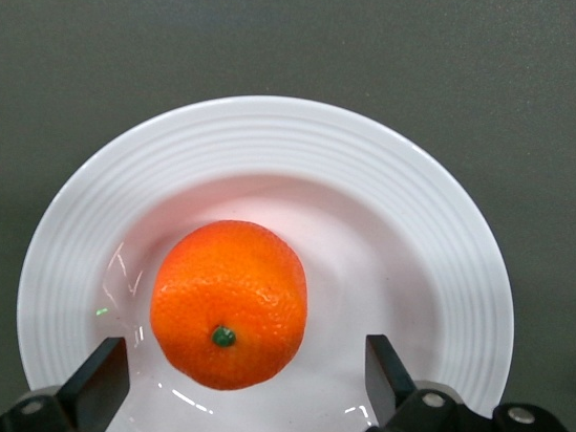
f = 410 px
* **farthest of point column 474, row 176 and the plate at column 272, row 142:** point column 474, row 176
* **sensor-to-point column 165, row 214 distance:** 180 millimetres
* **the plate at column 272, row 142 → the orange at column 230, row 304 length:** 67 millimetres
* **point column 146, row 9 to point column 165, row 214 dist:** 93 millimetres
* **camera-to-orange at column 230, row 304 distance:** 142 millimetres
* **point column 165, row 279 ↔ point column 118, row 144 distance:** 58 millimetres
